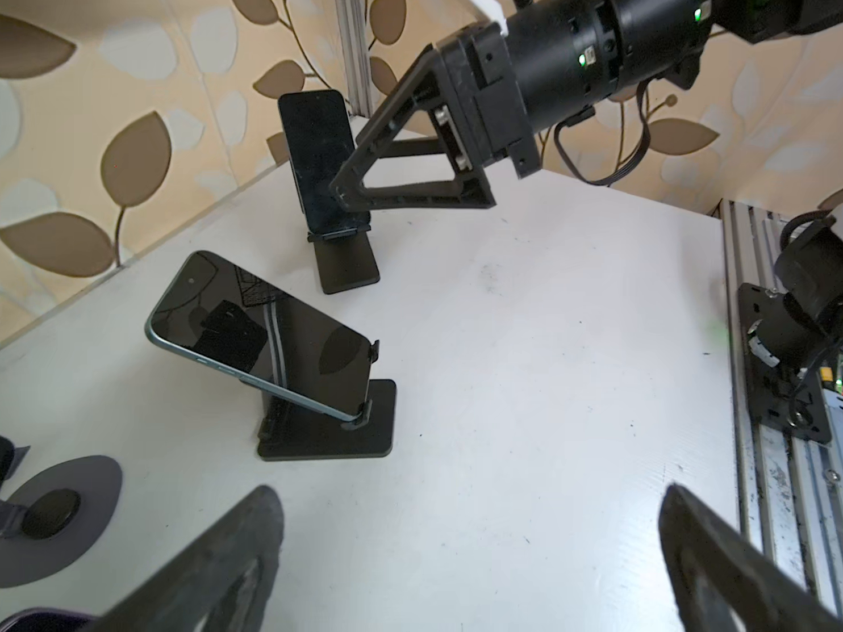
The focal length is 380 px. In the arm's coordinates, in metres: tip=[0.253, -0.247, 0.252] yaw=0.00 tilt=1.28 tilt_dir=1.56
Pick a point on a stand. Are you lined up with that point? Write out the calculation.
Stand: pixel (329, 440)
Spot straight below the gripper: below the image
Error right in the image ≈ -0.116 m
Error up in the image ≈ 0.128 m
Image right, in the arm's axes = (cos(yaw), sin(yaw)) = (cos(0.00), sin(0.00)) = (1.000, 0.000)
Image up, in the arm's axes = (-sin(yaw), cos(yaw)) = (0.000, 1.000)
Move = error right × image right + error up × image up = -0.116 × (1.000, 0.000) + 0.128 × (0.000, 1.000) = (-0.116, 0.128) m
Target = tip + move = (0.253, -0.247) + (-0.116, 0.128) = (0.137, -0.119) m
Distance to move = √((-0.116)² + 0.128²) = 0.173 m
Lined up (within 0.02 m)? 0.173 ≥ 0.02, so no
